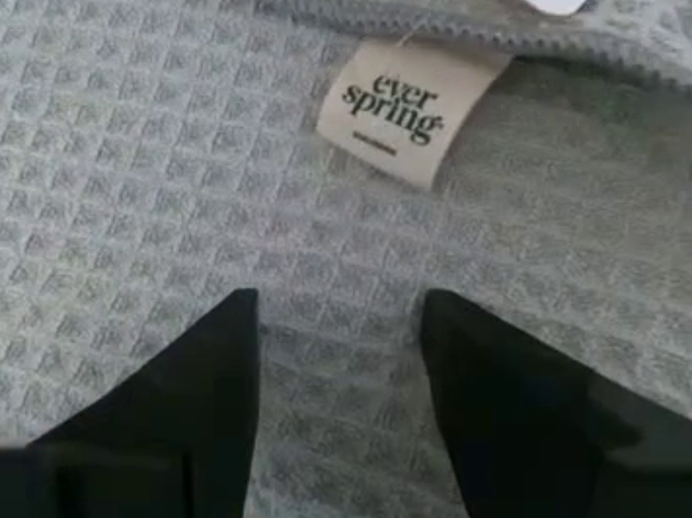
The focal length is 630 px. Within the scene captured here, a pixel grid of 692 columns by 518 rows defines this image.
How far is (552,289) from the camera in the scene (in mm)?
108

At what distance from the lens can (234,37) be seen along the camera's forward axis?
0.116m

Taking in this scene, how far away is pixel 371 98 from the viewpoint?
110 mm

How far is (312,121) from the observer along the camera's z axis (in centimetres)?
11.4

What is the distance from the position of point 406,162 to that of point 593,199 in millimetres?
31

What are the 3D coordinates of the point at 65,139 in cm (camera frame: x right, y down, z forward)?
(-5.4, -2.3, 11.7)

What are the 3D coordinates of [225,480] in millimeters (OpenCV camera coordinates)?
(-15, 27, 78)

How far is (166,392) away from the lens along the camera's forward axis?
68 millimetres

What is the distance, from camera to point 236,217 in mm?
113

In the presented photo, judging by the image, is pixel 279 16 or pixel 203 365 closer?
pixel 203 365

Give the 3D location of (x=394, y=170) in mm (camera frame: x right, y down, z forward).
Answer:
(8, -15, 109)

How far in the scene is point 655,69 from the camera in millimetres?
100

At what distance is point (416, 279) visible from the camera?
4.31 inches

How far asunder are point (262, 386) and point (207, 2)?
0.238 ft

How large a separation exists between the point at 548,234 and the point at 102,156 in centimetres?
8.1

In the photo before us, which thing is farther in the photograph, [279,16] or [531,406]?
[279,16]

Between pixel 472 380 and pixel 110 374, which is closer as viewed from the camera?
pixel 472 380

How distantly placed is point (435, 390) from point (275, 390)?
27 mm

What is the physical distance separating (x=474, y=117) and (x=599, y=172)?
0.072 ft

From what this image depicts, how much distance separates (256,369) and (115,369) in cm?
3.2

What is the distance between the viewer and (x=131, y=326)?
112mm
